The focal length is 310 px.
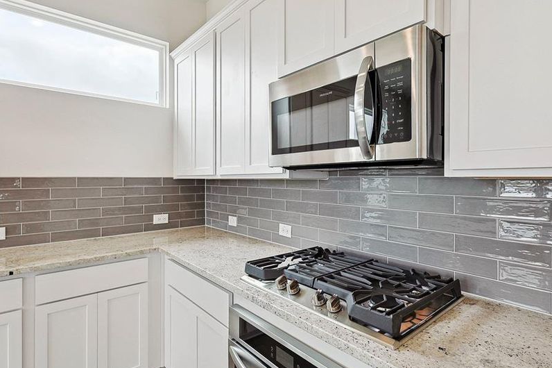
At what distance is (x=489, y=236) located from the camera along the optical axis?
1.13 meters

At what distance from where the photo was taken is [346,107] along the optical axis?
1224mm

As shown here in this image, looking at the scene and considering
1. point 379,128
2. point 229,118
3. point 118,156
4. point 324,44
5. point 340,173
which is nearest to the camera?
point 379,128

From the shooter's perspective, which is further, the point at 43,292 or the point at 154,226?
the point at 154,226

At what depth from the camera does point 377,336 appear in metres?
0.87

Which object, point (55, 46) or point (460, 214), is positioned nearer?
point (460, 214)

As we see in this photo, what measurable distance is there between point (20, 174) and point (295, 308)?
2.13 meters

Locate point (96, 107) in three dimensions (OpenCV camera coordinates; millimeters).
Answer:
(-1361, -581, 2444)

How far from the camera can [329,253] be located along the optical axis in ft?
5.41

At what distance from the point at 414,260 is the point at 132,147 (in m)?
2.25

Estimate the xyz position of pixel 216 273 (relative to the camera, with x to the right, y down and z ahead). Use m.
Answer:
(-0.28, 0.43, 1.53)

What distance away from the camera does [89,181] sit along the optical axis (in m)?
2.43

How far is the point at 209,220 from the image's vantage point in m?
2.96

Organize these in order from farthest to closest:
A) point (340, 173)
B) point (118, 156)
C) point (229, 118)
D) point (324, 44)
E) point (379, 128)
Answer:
1. point (118, 156)
2. point (229, 118)
3. point (340, 173)
4. point (324, 44)
5. point (379, 128)

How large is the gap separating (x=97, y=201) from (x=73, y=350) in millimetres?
1030

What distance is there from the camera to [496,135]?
0.88m

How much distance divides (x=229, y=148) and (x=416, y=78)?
133cm

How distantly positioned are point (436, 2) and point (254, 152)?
1.15 m

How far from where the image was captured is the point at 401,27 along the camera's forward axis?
3.36 ft

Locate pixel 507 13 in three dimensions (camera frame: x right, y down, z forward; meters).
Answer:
(0.65, -0.48, 0.85)

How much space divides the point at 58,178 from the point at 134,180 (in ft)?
1.64

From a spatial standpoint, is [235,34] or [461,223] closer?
[461,223]

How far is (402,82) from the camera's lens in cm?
102
